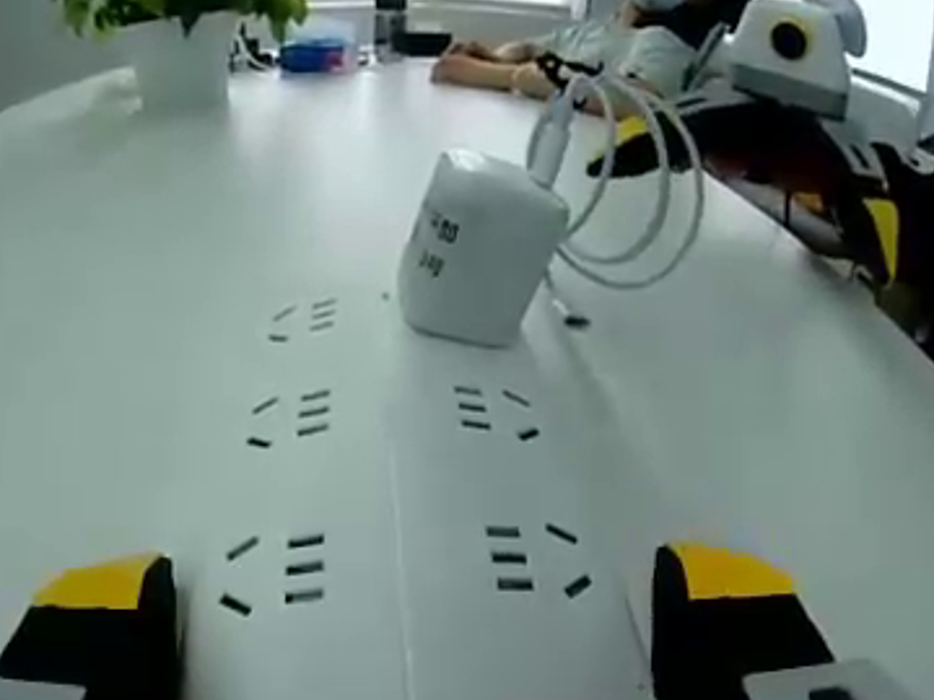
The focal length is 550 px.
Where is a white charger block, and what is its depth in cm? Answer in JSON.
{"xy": [483, 245], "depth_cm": 14.8}
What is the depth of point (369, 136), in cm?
50.2
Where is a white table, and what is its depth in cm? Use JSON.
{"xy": [14, 252], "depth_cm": 28.5}
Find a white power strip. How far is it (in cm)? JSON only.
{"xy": [390, 434], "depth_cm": 12.6}
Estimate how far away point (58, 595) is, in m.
0.078
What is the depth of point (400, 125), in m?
0.544
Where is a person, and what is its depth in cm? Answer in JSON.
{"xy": [649, 16], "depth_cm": 78.0}
